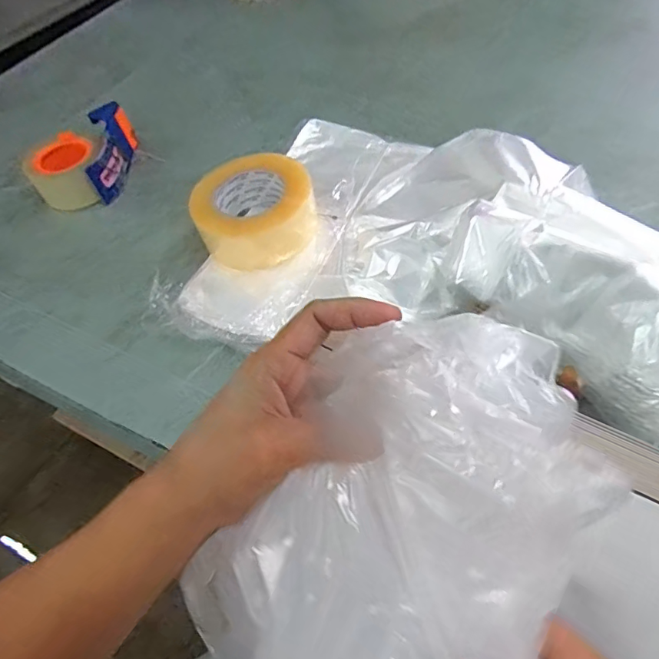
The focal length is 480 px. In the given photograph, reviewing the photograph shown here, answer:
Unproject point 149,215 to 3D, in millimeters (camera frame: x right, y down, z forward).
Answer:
(-240, -152, 656)

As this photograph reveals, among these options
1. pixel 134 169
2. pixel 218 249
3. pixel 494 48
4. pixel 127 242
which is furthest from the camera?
pixel 494 48

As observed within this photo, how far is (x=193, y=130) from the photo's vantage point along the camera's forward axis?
2.597 ft

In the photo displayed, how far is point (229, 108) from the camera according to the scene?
0.806m

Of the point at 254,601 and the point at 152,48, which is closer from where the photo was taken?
the point at 254,601

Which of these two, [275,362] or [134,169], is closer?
[275,362]

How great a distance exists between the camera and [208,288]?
51.8 centimetres

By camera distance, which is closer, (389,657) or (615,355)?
(389,657)

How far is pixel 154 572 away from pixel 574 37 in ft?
3.384

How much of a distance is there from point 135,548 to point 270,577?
7.7 centimetres

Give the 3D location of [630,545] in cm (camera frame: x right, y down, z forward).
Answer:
(14.5, 10.4, 22.4)

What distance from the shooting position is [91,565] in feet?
0.842

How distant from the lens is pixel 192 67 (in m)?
0.871

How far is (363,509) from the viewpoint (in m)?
0.216

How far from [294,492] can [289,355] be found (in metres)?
0.063

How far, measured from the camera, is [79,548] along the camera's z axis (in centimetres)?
26.4

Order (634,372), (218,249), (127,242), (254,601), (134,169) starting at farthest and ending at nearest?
(134,169), (127,242), (218,249), (634,372), (254,601)

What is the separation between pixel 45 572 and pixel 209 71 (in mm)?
836

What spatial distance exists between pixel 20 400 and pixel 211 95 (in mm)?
1224

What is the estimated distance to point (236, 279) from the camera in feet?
1.724

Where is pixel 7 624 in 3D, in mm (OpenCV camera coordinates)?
(-178, 164, 271)

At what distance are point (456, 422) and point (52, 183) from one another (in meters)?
0.697

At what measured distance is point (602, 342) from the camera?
36.0 centimetres
